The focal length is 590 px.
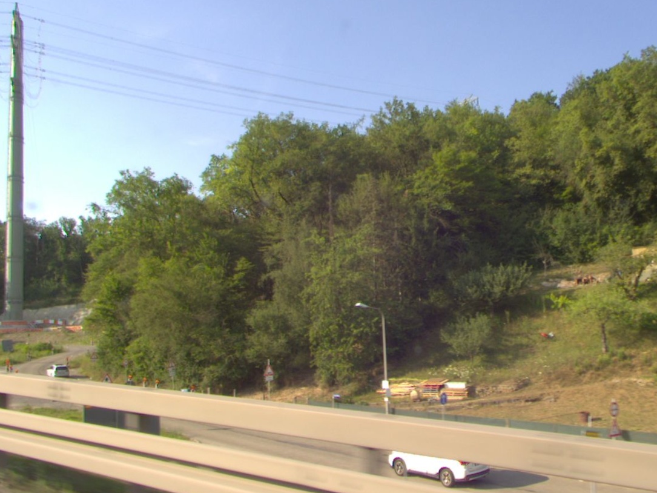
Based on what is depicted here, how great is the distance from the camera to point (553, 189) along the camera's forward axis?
63.0 metres

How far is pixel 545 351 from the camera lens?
41539 millimetres

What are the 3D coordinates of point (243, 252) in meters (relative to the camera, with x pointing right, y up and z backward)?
(-9.61, -0.74, -70.48)

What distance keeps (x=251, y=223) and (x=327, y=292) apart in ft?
112

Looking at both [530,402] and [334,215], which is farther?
[334,215]

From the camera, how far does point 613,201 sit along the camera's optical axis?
64665 mm

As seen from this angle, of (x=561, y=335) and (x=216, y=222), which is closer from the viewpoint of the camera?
(x=561, y=335)

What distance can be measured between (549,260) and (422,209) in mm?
13552

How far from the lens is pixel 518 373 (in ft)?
129

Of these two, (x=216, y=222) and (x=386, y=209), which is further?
(x=216, y=222)

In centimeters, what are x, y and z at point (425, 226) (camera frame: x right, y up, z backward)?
(841, 168, -5106)

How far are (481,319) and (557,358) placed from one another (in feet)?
20.8

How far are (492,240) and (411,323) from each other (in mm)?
18496

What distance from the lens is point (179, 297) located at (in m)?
52.5

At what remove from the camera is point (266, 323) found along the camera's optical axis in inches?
1915

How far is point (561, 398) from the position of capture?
3556 cm

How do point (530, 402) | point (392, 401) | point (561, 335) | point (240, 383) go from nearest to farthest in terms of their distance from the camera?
point (530, 402) → point (392, 401) → point (561, 335) → point (240, 383)

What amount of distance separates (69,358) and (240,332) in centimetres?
3452

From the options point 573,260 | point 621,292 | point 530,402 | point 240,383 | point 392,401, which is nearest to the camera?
point 530,402

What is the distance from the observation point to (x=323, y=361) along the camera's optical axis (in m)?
51.3

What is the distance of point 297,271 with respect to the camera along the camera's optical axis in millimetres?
50093

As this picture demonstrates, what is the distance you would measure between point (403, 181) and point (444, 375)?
2541 cm

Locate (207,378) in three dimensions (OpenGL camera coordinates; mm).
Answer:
(-9682, -10311, -49152)
